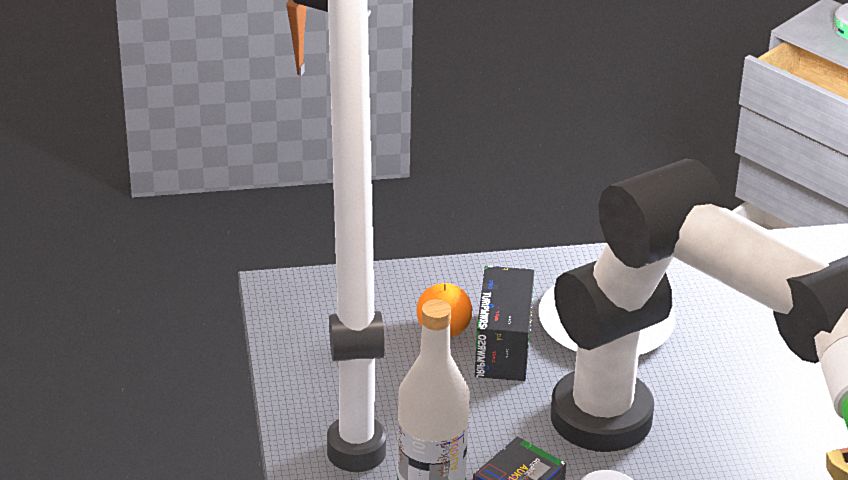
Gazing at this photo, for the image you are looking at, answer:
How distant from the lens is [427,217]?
154.74 inches

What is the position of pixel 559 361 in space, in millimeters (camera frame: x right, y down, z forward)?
(167, 150, 2497)

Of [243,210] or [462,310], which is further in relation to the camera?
[243,210]

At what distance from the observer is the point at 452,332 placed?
8.204 feet

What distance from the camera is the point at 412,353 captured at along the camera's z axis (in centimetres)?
250.3

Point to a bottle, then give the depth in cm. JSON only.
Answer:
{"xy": [433, 406], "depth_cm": 212.9}

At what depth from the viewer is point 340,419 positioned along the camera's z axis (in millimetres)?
2311

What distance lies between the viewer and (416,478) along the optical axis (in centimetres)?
219.0

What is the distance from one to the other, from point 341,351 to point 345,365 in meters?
0.033

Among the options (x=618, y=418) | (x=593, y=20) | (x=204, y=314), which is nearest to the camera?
(x=618, y=418)

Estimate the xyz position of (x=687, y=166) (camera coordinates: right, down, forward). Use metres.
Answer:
(0.280, -0.078, 2.150)

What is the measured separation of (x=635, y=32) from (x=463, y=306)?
2127 millimetres

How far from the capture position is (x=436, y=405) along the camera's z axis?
2.129 m

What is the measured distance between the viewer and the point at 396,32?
3.828m

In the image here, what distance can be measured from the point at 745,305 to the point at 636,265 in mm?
496

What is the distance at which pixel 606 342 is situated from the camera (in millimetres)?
2275

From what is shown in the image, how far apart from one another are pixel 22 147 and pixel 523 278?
6.109ft

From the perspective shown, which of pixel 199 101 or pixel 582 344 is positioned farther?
pixel 199 101
